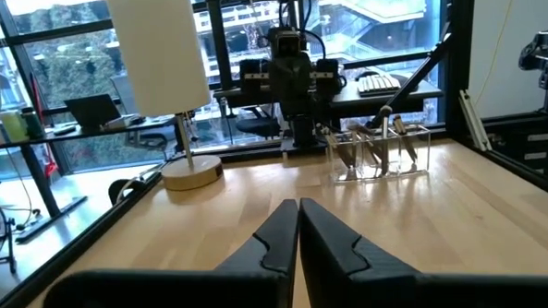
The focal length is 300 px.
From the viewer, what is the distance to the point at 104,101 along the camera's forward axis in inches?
87.05

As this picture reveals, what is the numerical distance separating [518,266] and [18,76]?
4182 millimetres

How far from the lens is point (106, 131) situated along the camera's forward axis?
7.290 ft

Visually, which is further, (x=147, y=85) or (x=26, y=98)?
(x=26, y=98)

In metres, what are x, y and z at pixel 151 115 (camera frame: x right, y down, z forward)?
(-0.256, -0.080, 0.620)

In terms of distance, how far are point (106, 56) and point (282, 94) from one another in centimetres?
321.3

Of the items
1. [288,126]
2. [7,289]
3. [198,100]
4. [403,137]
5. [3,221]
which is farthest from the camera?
[3,221]

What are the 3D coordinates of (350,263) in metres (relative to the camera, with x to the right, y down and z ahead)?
(0.016, 0.022, 0.060)

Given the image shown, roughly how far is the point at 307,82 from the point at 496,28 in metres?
0.525

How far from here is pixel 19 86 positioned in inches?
123.59

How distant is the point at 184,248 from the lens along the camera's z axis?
444mm

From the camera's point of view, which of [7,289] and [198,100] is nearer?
[198,100]

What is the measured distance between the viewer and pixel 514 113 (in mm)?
743

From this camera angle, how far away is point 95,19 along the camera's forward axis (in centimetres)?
298.5

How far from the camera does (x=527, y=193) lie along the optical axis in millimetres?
445

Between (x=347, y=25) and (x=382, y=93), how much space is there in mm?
2029

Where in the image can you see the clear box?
(383,153)

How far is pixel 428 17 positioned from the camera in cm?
266.7
